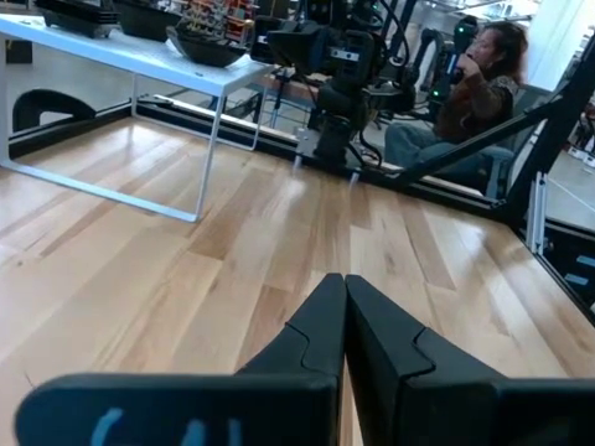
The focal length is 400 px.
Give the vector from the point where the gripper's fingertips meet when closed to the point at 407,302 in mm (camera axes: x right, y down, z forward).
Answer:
(102, 64, 310)

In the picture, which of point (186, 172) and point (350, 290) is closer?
point (350, 290)

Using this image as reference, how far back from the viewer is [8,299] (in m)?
0.29

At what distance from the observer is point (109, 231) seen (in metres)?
0.40

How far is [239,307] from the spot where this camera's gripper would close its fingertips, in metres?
0.25

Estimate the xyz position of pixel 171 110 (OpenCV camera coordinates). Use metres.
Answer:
(-0.233, -0.208, 0.755)

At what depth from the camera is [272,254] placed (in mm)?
437

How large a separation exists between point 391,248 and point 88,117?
48.0 cm

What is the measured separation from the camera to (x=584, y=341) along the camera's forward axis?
1.445 feet

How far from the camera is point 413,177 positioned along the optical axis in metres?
0.73

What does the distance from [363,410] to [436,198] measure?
0.71 meters

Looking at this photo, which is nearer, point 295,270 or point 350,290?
point 350,290

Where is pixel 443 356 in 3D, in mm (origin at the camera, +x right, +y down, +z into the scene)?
(23, 21, 63)

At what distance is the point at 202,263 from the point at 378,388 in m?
0.34

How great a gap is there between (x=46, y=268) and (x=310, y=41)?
1.307 ft

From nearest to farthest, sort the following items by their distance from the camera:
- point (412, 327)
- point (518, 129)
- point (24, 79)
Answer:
point (412, 327) < point (518, 129) < point (24, 79)

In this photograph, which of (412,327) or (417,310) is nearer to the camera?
(412,327)

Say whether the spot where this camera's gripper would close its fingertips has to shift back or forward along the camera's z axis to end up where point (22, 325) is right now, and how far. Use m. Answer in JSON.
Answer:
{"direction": "forward", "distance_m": 0.166}

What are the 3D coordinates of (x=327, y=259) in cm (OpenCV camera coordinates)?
(3.5, 4.2, 45.9)

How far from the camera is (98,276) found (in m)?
0.34

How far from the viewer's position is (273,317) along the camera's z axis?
1.136ft

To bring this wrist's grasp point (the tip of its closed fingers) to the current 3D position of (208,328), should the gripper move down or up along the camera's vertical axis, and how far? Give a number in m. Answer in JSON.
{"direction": "down", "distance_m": 0.063}

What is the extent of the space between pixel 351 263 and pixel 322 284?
0.37 m

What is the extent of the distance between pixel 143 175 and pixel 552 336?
527mm

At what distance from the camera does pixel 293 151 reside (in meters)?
0.74

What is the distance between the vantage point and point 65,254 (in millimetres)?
351

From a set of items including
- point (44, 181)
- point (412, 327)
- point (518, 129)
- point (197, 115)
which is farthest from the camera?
point (197, 115)
